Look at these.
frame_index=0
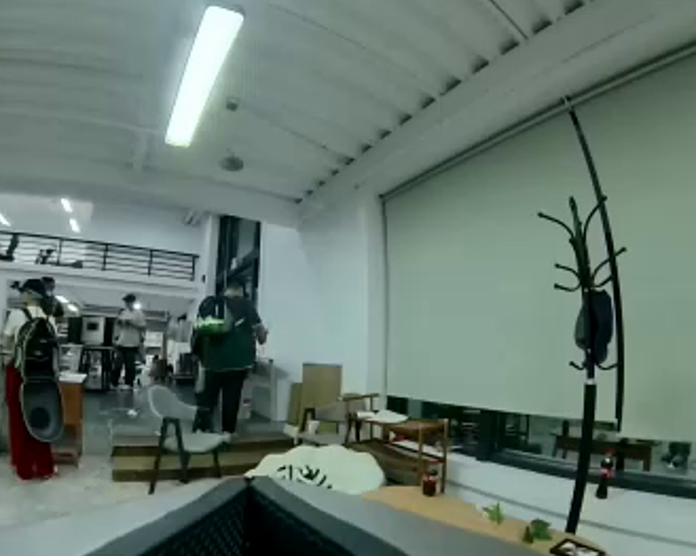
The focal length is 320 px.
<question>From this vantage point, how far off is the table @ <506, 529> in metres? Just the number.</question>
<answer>0.96</answer>
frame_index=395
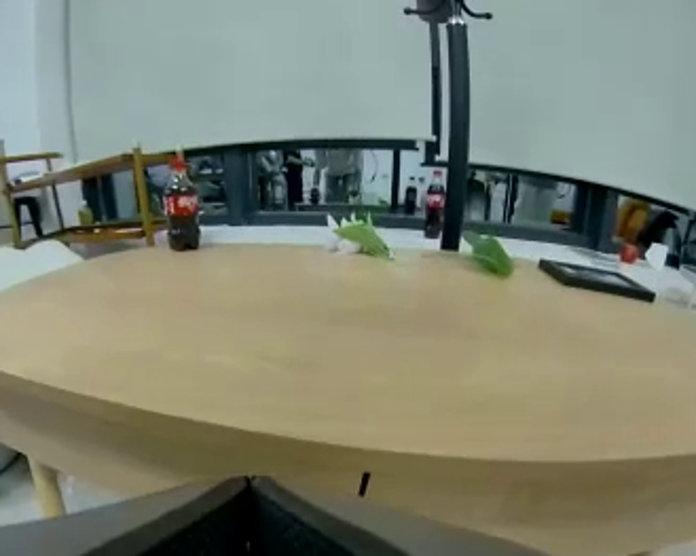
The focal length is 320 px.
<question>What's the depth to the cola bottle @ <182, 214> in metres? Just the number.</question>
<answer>0.50</answer>
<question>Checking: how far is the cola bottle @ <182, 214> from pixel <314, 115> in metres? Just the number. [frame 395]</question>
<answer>0.91</answer>
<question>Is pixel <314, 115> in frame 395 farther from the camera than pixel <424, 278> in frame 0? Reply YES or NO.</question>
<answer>NO</answer>
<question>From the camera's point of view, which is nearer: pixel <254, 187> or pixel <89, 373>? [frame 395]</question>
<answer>pixel <89, 373></answer>
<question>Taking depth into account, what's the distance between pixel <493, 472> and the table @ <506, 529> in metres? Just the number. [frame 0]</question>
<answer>0.96</answer>
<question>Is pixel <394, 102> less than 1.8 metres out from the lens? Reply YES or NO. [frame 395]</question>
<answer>YES</answer>
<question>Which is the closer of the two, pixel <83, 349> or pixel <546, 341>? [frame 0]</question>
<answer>pixel <546, 341></answer>
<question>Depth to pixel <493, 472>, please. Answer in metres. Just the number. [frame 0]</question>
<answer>1.81</answer>
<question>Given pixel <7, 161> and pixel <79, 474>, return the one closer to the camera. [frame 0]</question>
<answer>pixel <79, 474></answer>
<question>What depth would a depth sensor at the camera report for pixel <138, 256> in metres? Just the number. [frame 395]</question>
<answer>0.48</answer>
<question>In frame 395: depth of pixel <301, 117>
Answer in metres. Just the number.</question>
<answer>1.22</answer>
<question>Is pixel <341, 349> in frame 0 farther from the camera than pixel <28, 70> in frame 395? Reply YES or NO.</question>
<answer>YES</answer>
